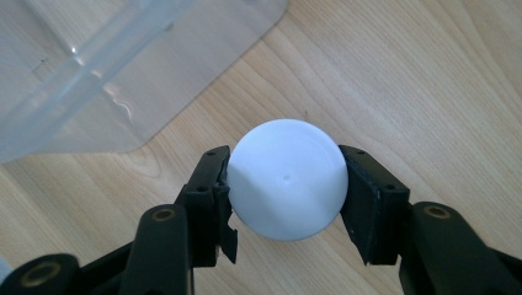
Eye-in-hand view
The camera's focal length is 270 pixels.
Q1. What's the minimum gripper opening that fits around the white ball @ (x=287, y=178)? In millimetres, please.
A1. 39mm

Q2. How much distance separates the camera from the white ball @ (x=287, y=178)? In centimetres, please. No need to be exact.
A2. 9cm

